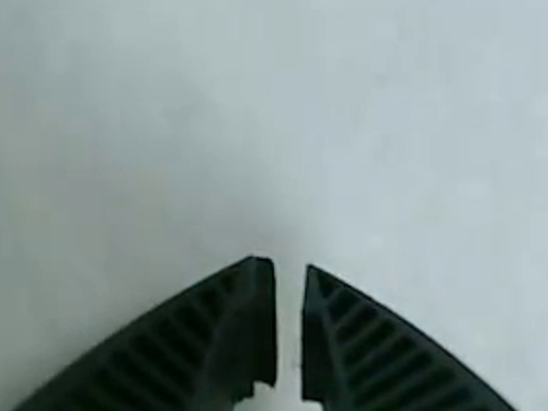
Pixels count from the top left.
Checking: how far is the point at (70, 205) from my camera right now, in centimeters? 13.7
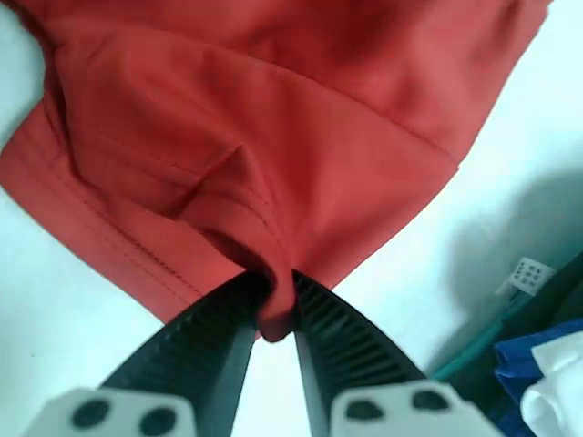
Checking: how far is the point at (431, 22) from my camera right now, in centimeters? 15.7
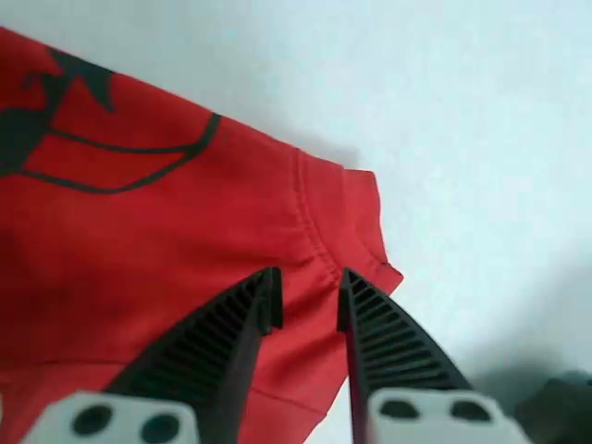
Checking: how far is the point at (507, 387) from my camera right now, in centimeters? 21.6
